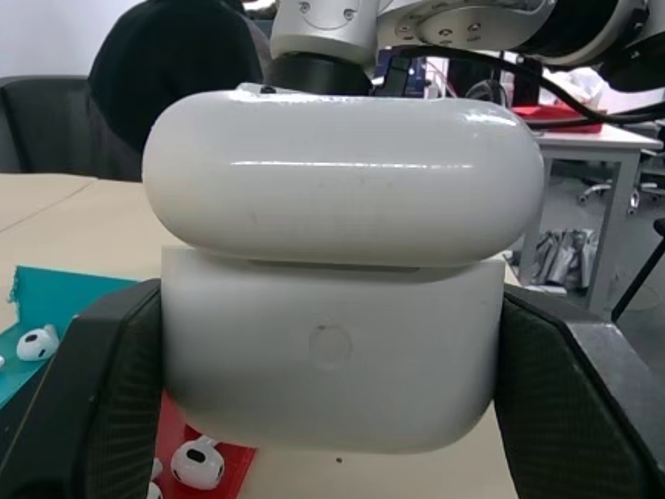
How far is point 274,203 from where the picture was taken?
7.6cm

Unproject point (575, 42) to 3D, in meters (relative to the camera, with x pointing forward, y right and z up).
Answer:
(0.323, 0.124, 0.107)

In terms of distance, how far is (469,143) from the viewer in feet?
0.258

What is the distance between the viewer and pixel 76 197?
0.582 metres

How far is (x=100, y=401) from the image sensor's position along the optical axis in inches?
2.51

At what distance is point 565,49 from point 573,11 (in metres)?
0.024

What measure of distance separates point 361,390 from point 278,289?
0.060 feet

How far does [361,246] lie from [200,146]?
24mm

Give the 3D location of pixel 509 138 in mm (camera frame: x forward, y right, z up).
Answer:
(80, 23, 14)

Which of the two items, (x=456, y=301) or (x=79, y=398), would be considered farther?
(x=456, y=301)

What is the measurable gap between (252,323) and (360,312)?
0.015 meters

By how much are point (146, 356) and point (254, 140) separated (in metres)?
0.033

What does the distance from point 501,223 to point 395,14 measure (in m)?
0.214

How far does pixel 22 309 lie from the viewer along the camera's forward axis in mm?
318

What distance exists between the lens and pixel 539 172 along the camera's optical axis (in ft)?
0.270

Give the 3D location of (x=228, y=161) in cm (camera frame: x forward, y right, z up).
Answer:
(7.6, -1.3, 1.1)

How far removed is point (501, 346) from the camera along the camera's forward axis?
9.1 centimetres

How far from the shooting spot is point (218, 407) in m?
0.087

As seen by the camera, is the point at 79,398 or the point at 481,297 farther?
the point at 481,297

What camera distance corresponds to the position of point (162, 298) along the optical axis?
89mm
